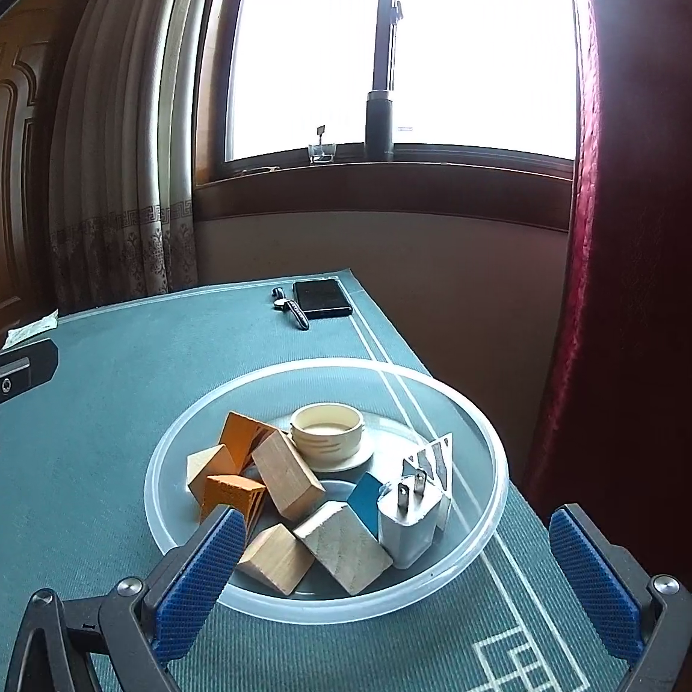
> Which way does the orange block near (x=242, y=493) travel if it's shoved outward, away from the photo's middle, right or left?
left
> If the picture were mirrored top-to-bottom, would the black phone then sit nearer the top edge than the orange block near (x=242, y=493)?
no
> If you swept your eyes up from the bottom edge of the picture, which of the orange block near (x=242, y=493) or the black phone would you come to first?
the orange block
